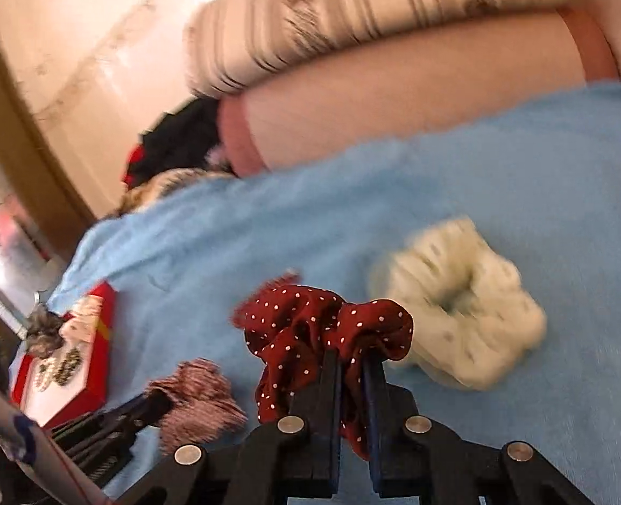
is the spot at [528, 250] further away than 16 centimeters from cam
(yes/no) Yes.
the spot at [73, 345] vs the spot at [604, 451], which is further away The spot at [73, 345].
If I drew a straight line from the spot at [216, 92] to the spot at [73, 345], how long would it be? 50.3 centimeters.
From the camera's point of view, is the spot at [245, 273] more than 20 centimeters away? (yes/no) Yes.
